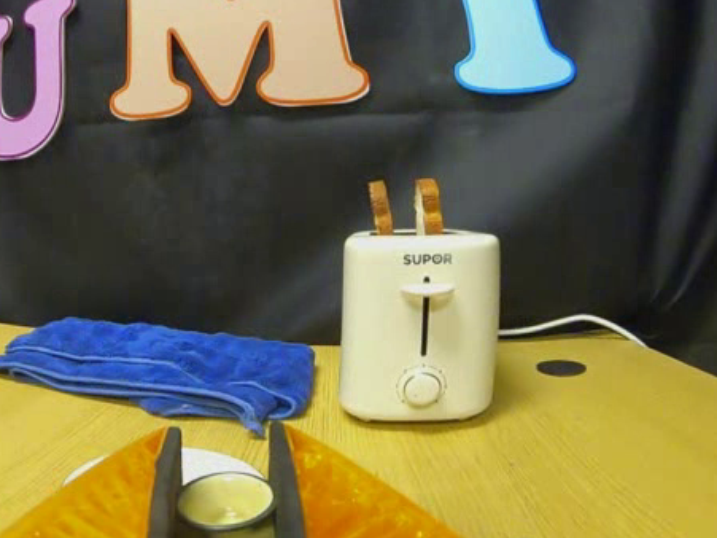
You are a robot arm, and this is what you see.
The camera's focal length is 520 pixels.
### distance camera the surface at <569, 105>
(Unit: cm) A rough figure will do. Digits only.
72

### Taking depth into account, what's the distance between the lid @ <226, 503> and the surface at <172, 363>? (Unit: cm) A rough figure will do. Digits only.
40

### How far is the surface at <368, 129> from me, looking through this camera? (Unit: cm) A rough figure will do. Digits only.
75

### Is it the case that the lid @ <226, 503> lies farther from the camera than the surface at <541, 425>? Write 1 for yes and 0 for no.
0

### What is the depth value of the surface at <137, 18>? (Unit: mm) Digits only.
683

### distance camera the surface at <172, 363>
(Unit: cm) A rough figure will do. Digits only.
49

